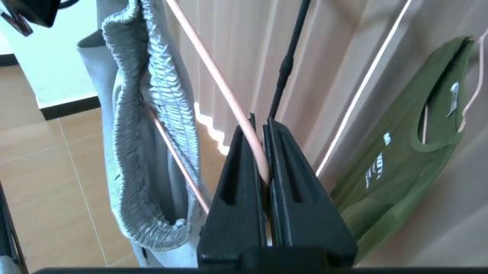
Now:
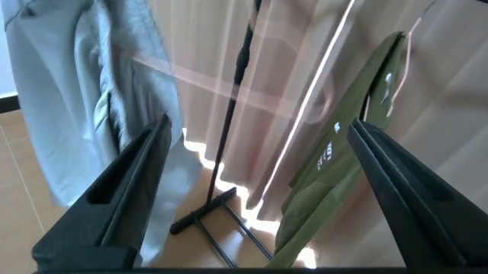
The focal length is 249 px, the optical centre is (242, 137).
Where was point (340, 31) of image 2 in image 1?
[392, 37]
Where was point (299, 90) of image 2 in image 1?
[343, 97]
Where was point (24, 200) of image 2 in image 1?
[79, 197]
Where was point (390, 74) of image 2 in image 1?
[456, 83]
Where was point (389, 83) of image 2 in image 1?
[456, 93]
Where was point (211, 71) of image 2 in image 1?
[251, 78]
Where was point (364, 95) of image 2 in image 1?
[422, 106]
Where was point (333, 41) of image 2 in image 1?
[383, 47]
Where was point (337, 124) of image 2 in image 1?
[387, 135]
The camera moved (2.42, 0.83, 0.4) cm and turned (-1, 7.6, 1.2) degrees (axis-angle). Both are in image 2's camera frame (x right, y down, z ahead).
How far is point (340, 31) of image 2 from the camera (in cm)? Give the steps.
Match in image 1: (392, 37)
Lens distortion: small
Corrected for the turn = (392, 37) rotated by (1, -7.6, -1.2) degrees = (349, 36)
Disparity in x = 349 - 340 = 9 px, too small to triangulate
Depth by eye ~ 59.2 cm
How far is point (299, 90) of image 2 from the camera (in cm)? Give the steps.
Match in image 1: (343, 97)
Lens distortion: small
Corrected for the turn = (343, 97) rotated by (1, -7.6, -1.2) degrees = (306, 93)
Disparity in x = 306 - 299 = 7 px, too small to triangulate
Depth by eye ~ 74.2 cm
